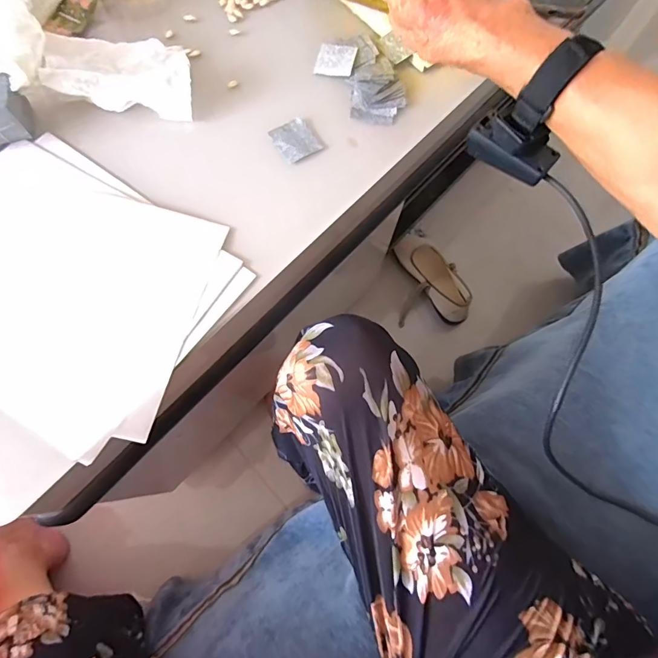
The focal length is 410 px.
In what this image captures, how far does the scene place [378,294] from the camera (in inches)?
31.38

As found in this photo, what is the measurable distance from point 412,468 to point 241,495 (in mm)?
686

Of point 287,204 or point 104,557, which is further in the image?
point 104,557

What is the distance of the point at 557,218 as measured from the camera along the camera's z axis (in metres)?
0.784

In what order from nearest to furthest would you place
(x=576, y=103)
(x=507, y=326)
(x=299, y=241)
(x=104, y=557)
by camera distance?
(x=576, y=103), (x=299, y=241), (x=104, y=557), (x=507, y=326)

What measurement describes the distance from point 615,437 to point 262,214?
38.6cm

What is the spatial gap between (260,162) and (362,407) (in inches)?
9.74

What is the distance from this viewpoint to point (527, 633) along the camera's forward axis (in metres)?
0.283

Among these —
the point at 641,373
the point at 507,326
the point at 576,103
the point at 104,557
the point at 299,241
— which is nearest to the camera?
the point at 576,103

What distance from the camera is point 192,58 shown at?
42.1 cm

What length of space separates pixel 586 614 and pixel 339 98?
0.484 m

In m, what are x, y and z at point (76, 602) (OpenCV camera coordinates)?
(-0.298, 0.323, 0.485)

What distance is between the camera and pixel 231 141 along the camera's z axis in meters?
0.393

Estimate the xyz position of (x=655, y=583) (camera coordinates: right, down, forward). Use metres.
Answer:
(0.274, 0.214, 0.344)

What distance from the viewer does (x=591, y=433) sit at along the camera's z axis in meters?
0.388

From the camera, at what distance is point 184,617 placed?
0.476 metres

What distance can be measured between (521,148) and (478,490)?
10.26 inches

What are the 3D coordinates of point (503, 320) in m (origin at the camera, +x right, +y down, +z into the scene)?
(0.426, -0.020, 1.003)

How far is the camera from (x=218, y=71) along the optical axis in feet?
1.365

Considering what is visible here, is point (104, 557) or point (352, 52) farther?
point (104, 557)

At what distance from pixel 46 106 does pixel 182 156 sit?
14.8cm

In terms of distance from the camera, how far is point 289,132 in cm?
39.4
